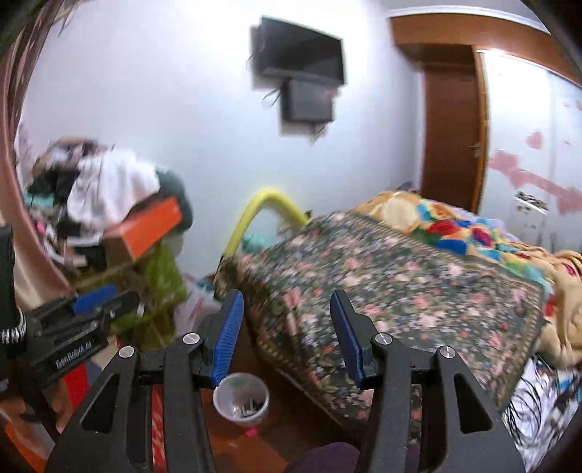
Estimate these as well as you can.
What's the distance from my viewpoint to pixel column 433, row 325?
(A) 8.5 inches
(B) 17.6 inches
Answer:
B
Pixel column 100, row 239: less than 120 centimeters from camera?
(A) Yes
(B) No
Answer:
A
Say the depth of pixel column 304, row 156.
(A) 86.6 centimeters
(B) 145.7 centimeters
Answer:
B
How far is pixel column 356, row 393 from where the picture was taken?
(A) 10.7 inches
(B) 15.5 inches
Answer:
B
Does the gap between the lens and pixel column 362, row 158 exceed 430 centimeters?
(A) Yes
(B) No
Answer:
B
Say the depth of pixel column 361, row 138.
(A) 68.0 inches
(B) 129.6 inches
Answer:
A
